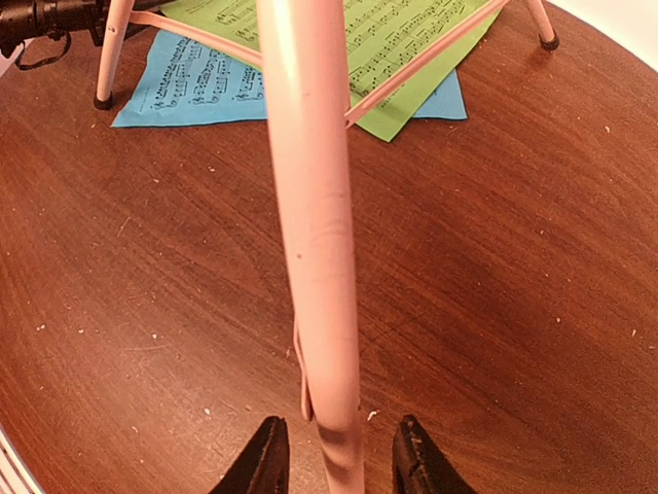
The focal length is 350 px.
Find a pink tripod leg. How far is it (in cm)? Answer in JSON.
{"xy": [302, 33], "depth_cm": 4.5}
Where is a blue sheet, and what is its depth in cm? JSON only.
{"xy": [192, 84], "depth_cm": 26.8}
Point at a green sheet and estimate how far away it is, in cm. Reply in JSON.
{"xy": [389, 31], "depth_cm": 26.8}
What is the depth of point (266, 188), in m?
0.232
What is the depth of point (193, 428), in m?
0.189
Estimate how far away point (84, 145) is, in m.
0.265
